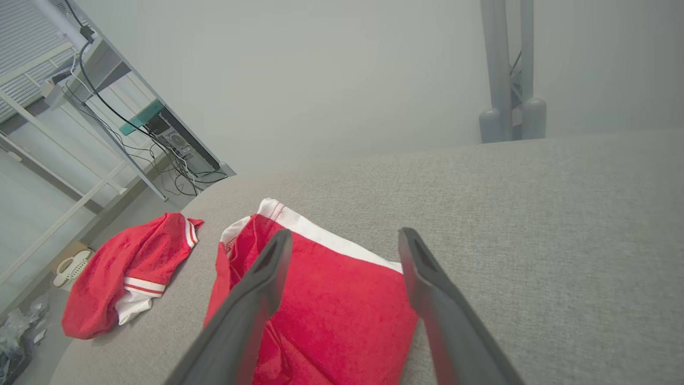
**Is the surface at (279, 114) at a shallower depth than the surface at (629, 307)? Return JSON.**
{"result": false}

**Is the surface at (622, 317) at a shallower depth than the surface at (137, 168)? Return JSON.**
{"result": true}

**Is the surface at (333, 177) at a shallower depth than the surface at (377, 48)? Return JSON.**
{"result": true}

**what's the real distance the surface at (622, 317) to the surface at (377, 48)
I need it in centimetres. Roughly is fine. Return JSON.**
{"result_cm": 54}

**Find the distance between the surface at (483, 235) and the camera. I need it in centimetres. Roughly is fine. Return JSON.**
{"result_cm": 21}

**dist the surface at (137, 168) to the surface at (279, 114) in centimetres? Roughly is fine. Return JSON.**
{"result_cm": 113}

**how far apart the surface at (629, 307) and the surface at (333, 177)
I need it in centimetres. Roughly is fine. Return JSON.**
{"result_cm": 31}

